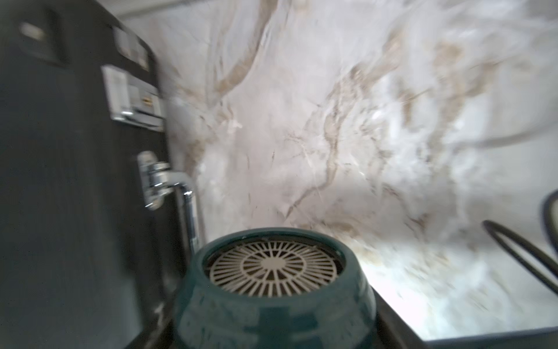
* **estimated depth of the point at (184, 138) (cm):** 16.4
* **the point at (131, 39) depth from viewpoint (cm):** 13.5
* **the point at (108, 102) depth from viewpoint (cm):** 11.9
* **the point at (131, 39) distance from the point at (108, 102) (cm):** 4.9
